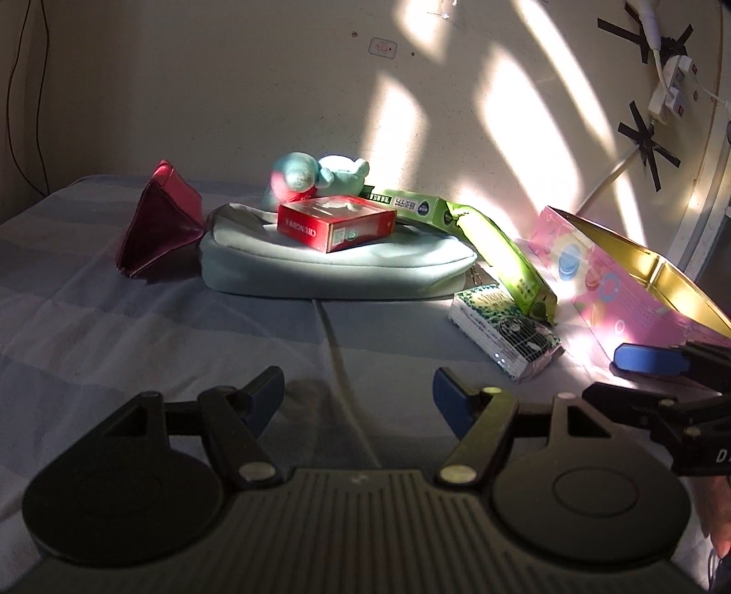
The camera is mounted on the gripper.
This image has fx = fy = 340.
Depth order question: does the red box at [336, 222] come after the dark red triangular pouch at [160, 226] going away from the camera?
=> yes
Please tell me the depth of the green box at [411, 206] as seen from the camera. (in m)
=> 0.311 meters
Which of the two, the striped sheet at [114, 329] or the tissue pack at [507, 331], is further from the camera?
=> the tissue pack
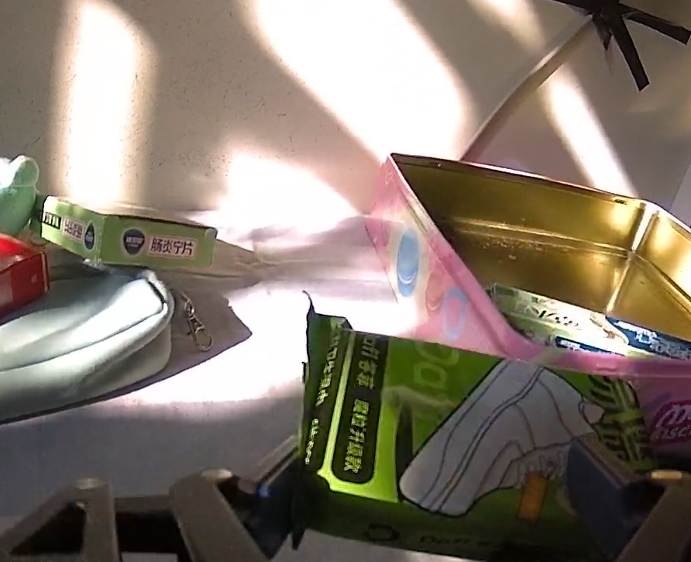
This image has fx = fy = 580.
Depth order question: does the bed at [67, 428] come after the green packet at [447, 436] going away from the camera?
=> yes
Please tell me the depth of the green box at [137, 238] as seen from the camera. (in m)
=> 0.305 meters
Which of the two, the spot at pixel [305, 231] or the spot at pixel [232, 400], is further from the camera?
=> the spot at pixel [305, 231]
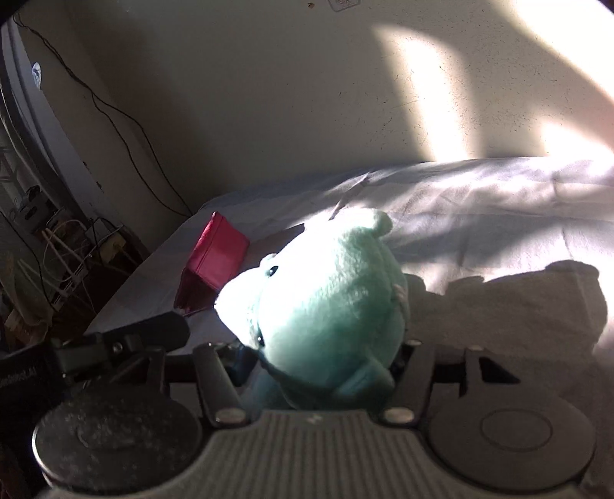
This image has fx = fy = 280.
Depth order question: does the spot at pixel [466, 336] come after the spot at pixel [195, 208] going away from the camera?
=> no
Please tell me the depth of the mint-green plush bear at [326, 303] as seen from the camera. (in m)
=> 0.086 meters
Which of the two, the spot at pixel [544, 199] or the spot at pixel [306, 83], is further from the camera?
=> the spot at pixel [306, 83]
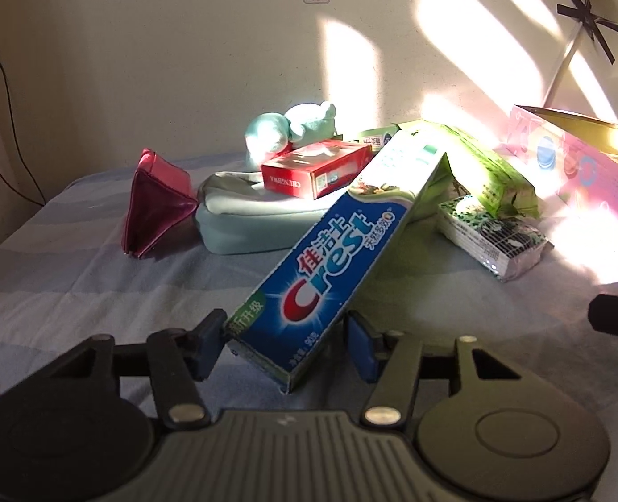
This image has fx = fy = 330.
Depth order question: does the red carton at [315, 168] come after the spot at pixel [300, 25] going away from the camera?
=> no
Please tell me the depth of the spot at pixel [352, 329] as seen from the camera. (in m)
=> 0.131 meters
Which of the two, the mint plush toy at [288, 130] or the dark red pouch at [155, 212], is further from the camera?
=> the mint plush toy
